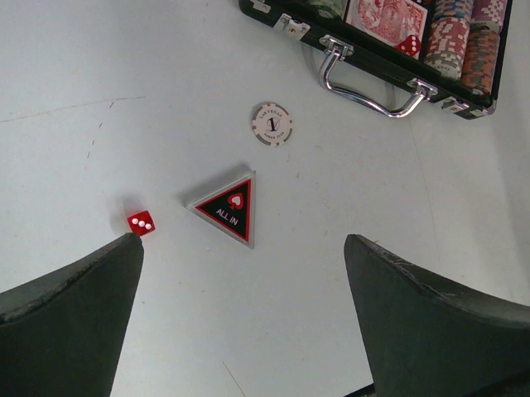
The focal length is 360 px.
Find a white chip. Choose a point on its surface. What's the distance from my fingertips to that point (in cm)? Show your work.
Where the fingertips would meet: pixel (240, 241), depth ≈ 14.9 cm
White chip: pixel (271, 121), depth ≈ 33.4 cm
Ahead = object depth − fingertip depth = 33.4 − 14.9 = 18.5 cm
Right of the fingertips ≈ 2.6 cm
Down from the fingertips ≈ -9.0 cm
Distance = √(ahead² + right² + down²) = √(18.5² + 2.6² + (-9.0)²) = 20.7 cm
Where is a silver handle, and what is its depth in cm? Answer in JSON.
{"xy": [339, 49], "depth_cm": 32.9}
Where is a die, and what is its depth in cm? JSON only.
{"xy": [144, 225], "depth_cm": 28.1}
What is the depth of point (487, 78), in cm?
36.7
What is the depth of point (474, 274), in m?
0.407
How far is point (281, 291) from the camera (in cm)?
32.9
